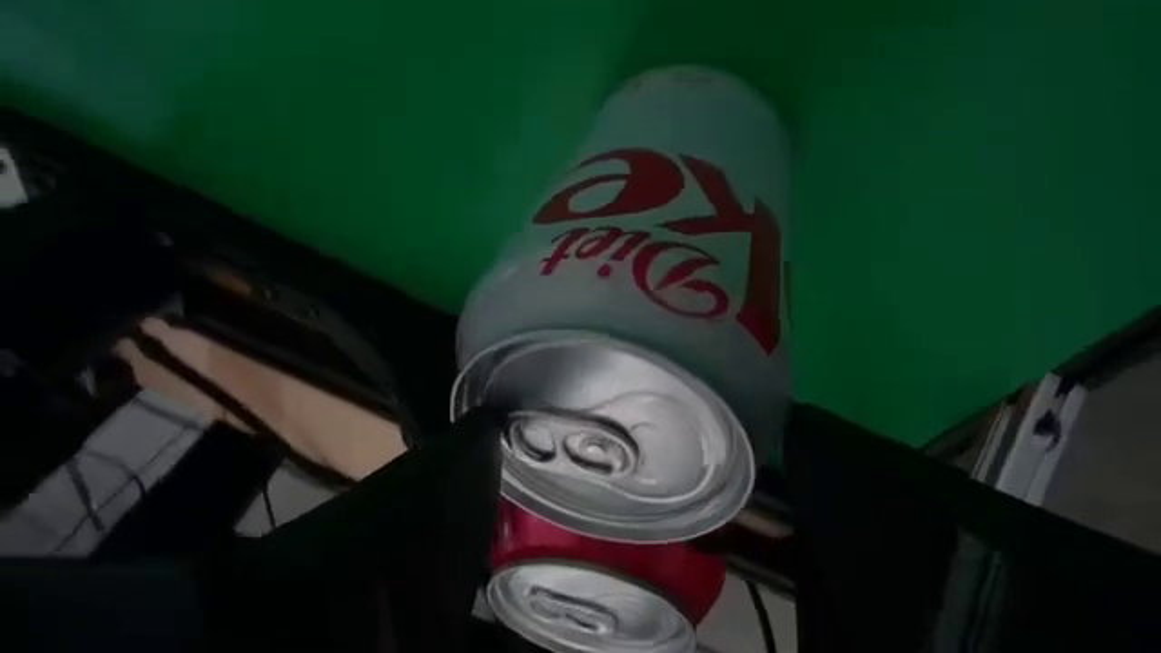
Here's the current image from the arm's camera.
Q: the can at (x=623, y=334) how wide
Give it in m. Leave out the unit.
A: 0.060
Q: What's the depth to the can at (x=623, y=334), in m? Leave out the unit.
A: 0.094
